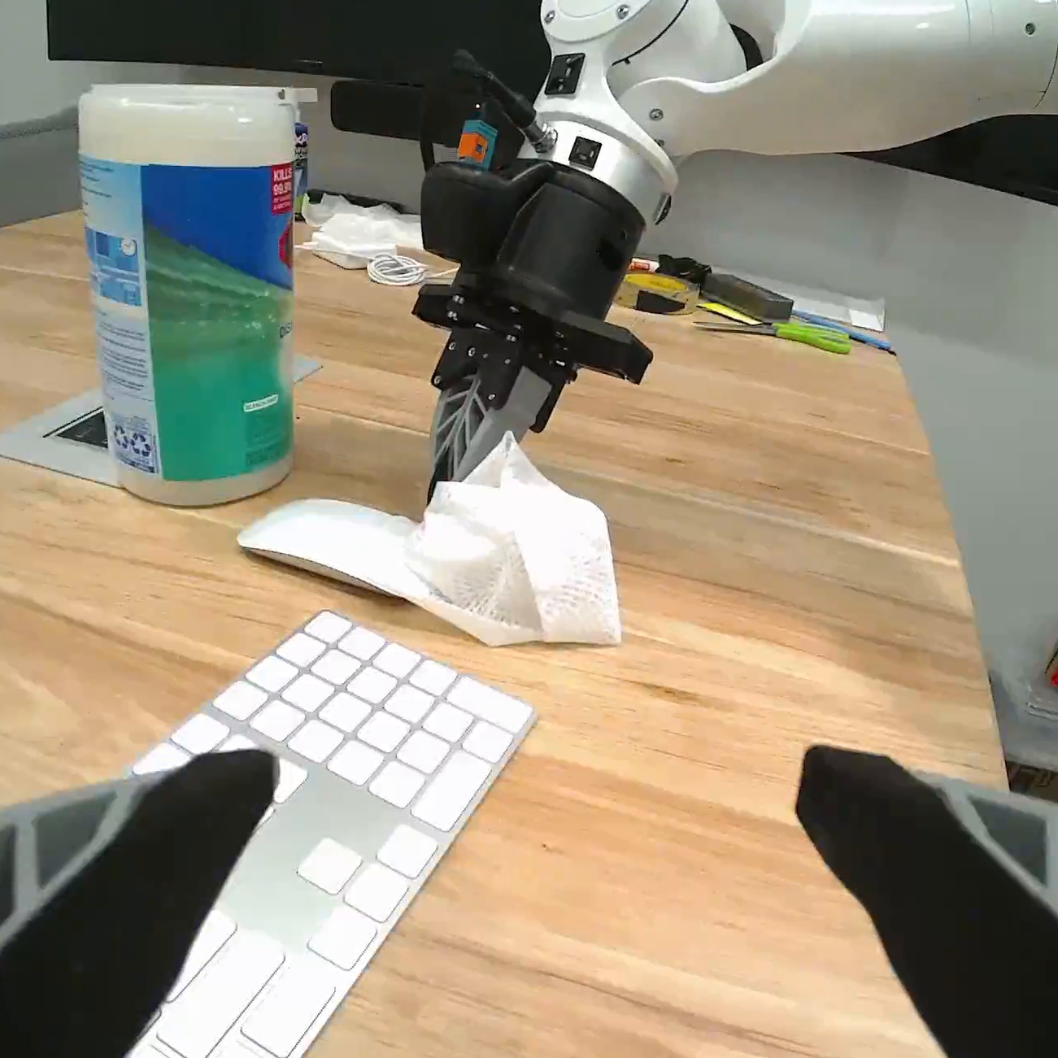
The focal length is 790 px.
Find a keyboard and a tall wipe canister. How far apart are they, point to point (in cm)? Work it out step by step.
Keyboard: pixel (389, 743), depth ≈ 30.5 cm
Tall wipe canister: pixel (186, 167), depth ≈ 34.4 cm
Difference in the image plane ≈ 27.3 cm
Depth difference = 34.4 - 30.5 = 3.9 cm
Distance = sqrt(difference in the image plane^2 + depth difference^2) = sqrt(27.3^2 + 3.9^2) = 27.6 cm
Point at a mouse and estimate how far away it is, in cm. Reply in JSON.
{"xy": [352, 542], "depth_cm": 40.3}
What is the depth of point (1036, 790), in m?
1.375
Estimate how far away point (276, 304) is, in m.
0.414
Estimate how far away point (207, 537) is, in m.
0.418
